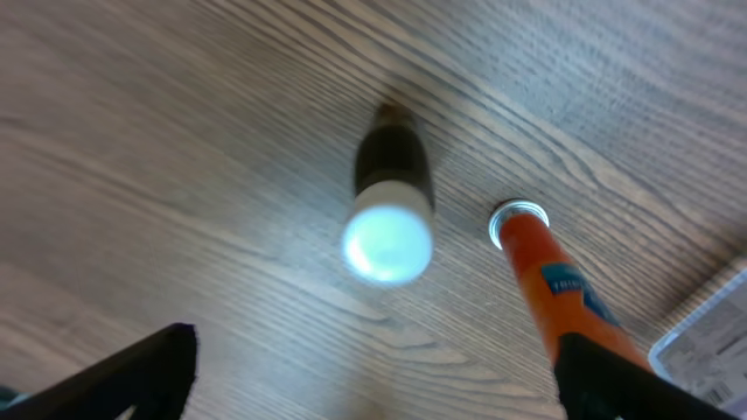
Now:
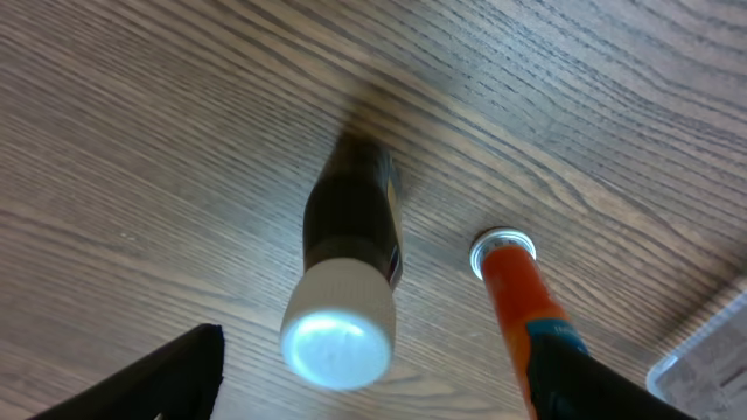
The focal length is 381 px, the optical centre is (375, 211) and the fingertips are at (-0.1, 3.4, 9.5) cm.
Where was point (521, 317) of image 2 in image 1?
[535, 263]
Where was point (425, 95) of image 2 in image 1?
[457, 73]
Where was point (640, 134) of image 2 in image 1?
[647, 117]
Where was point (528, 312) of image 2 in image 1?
[541, 259]
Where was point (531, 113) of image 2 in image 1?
[550, 94]
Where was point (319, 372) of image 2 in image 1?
[372, 260]
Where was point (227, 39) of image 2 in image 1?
[289, 18]
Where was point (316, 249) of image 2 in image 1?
[368, 178]
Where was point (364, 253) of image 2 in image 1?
[407, 177]
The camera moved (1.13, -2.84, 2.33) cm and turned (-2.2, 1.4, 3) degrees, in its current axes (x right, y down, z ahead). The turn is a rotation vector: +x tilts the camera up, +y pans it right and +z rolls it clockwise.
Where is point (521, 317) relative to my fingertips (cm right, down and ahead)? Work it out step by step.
Same point in image 1: (535, 263)
Lens distortion: small
Corrected for the turn = (535, 263) rotated by (2.2, -1.4, -3) degrees = (526, 240)
Parallax in y = 240 - 317 = -77 px
Pixels from centre = 240 - 211 = 29 px
Depth = (focal length × move down - pixels from centre × move ahead) / parallax = (381 × (-2.84) - 29 × 2.33) / (-77) = (-1082.04 - 67.57) / (-77) = -1149.61 / (-77) = 14.9 cm
Right of the camera = (x - centre x) × depth / focal length = (521 - 375) × 14.9 / 381 = 5.7 cm
Down from the camera = (y - centre y) × depth / focal length = (317 - 211) × 14.9 / 381 = 4.1 cm
Offset = (right, down, depth) - fingertips = (5.7, 4.1, 14.9) - (-0.1, 3.4, 9.5) = (5.8, 0.7, 5.4) cm
Between the fingers? no
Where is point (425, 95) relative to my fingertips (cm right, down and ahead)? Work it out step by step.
Same point in image 1: (457, 73)
Lens distortion: small
Corrected for the turn = (457, 73) rotated by (2.2, -1.4, -3) degrees = (441, 53)
Parallax in y = 53 - 95 = -42 px
Pixels from centre = 53 - 211 = -158 px
Depth = (focal length × move down - pixels from centre × move ahead) / parallax = (381 × (-2.84) - (-158) × 2.33) / (-42) = (-1082.04 - (-368.14)) / (-42) = -713.9 / (-42) = 17.0 cm
Right of the camera = (x - centre x) × depth / focal length = (425 - 375) × 17.0 / 381 = 2.2 cm
Down from the camera = (y - centre y) × depth / focal length = (95 - 211) × 17.0 / 381 = -5.2 cm
Offset = (right, down, depth) - fingertips = (2.2, -5.2, 17.0) - (-0.1, 3.4, 9.5) = (2.3, -8.6, 7.5) cm
Between the fingers? no
